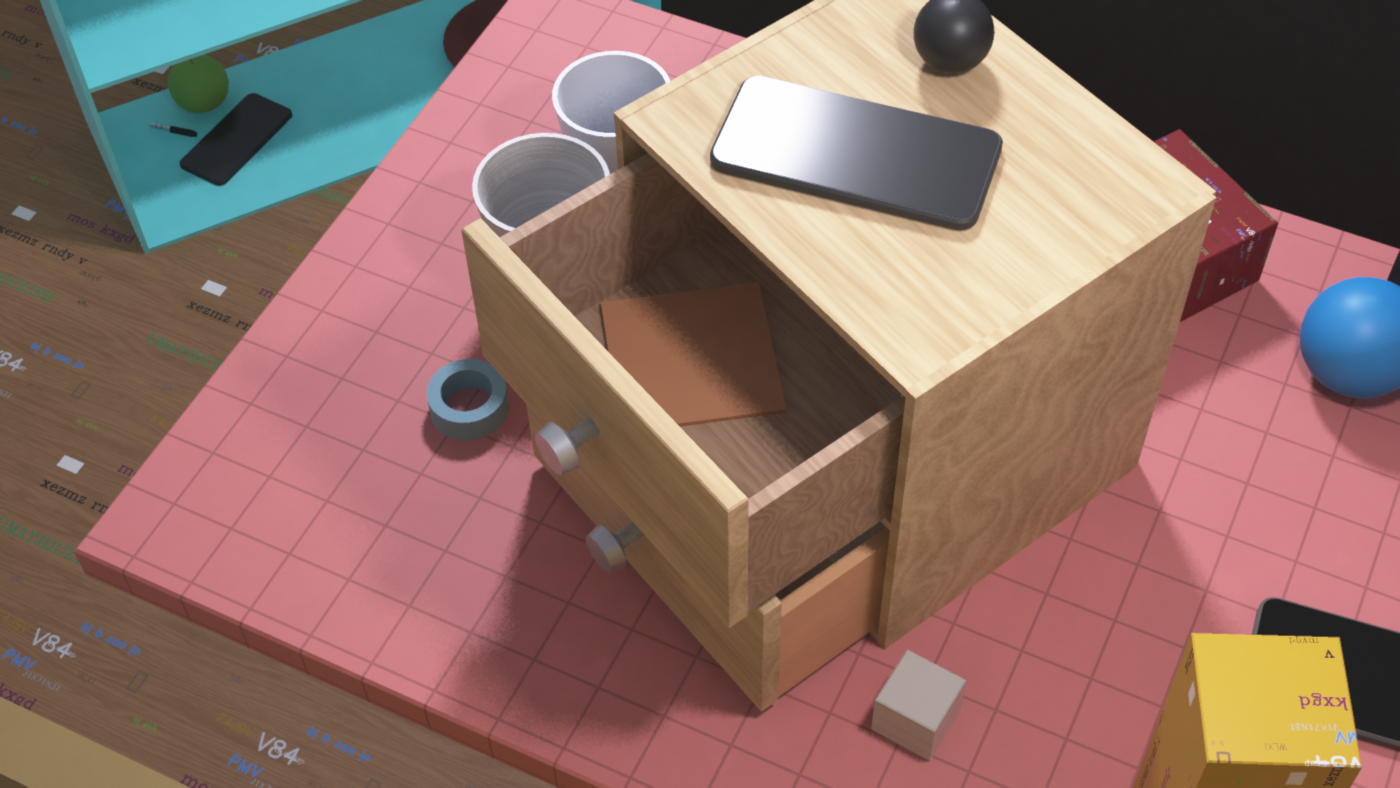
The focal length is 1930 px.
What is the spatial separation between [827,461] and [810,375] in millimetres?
145

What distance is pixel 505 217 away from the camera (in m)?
1.234

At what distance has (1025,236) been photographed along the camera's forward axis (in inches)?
38.14

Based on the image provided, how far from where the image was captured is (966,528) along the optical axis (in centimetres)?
106.2

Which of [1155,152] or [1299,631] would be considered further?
[1299,631]

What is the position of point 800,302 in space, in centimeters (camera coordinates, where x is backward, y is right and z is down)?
(-109.4, 5.7, -5.2)

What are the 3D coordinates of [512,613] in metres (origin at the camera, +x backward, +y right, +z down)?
(-1.123, -0.109, 0.127)

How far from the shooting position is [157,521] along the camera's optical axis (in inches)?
45.85

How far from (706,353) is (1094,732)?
0.300m

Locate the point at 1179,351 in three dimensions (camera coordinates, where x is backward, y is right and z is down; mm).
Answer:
(-1229, 304, -27)

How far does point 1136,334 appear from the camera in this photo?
103.5 centimetres

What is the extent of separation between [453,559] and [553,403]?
17.4 centimetres

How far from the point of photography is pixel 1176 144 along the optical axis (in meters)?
1.256

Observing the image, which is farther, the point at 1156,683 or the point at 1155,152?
the point at 1156,683

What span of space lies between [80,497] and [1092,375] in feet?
5.006

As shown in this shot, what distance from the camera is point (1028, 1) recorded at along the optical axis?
1556mm

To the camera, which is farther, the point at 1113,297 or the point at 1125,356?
the point at 1125,356

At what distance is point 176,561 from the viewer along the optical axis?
1148 mm

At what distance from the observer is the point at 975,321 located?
937 mm

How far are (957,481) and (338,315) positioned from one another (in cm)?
45.5

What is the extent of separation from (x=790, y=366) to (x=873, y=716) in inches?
7.77
